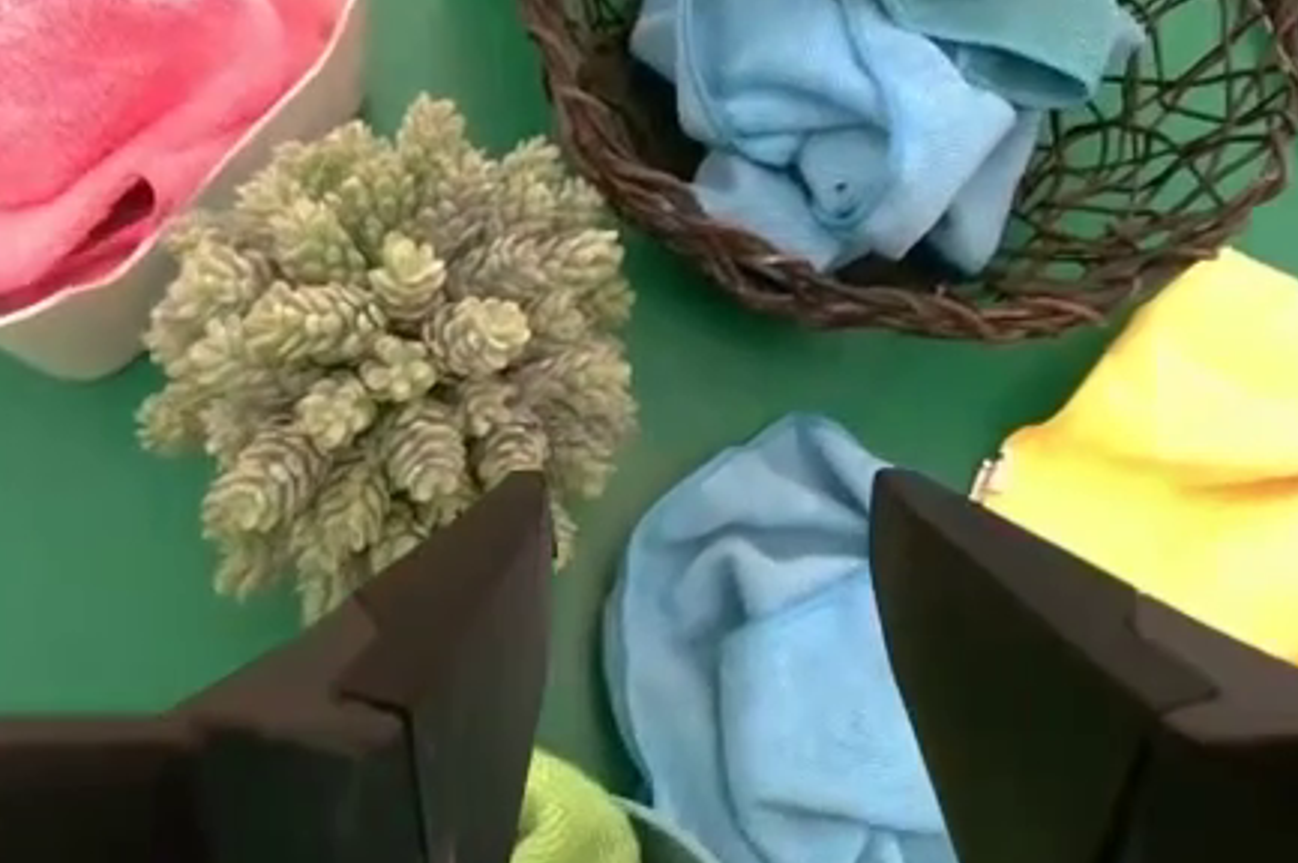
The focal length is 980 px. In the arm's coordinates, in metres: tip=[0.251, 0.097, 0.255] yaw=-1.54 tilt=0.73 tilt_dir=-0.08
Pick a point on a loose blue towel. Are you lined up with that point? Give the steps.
Loose blue towel: pixel (765, 633)
Spot straight below the gripper: (591, 669)
Gap right in the picture ≈ 0.059 m
Gap up in the picture ≈ 0.010 m
Picture right, in the arm's axes = (cos(yaw), sin(yaw)) = (cos(-1.54), sin(-1.54)) = (0.031, -1.000)
Picture up, in the arm's axes = (-sin(yaw), cos(yaw)) = (1.000, 0.031)
Move = gap right × picture right + gap up × picture up = 0.059 × (0.031, -1.000) + 0.010 × (1.000, 0.031) = (0.012, -0.059) m
New position = tip + move = (0.251, 0.097) + (0.012, -0.059) = (0.263, 0.038) m
Length of the move = √(0.012² + (-0.059)²) = 0.060 m
Lined up (within 0.02 m)? 0.060 ≥ 0.02, so no
